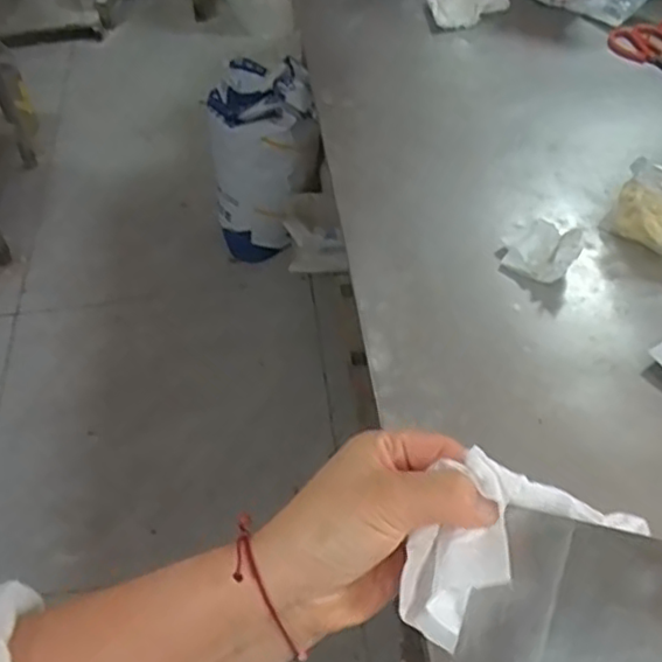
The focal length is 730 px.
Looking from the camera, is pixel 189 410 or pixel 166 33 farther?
pixel 166 33

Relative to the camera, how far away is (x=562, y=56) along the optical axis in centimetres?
105.6

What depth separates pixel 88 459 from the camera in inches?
59.30

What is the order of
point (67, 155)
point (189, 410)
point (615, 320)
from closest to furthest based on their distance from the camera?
point (615, 320)
point (189, 410)
point (67, 155)

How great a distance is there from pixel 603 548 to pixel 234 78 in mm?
1436

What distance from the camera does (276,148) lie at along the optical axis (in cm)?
156.0

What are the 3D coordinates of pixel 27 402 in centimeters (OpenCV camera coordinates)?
(-60.6, 14.2, 146.6)

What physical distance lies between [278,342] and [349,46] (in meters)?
0.728

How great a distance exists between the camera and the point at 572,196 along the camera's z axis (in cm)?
89.3

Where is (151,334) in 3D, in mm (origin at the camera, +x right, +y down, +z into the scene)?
(-399, 8, 1628)

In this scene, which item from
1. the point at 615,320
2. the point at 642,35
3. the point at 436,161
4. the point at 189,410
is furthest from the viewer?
the point at 189,410

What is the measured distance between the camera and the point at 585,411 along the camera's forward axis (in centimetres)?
71.5

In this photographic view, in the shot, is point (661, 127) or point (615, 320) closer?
point (615, 320)

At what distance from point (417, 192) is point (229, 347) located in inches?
32.57

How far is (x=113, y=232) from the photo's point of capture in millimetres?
1699

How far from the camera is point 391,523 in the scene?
0.943 feet

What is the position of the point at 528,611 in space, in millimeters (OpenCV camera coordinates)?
(76, 107, 282)

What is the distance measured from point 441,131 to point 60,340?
3.320ft

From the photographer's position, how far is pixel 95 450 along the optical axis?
4.962 ft

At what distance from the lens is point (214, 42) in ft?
6.557

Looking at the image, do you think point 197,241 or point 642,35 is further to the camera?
point 197,241

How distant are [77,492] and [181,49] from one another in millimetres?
1193

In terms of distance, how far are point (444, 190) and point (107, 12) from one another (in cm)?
152.8
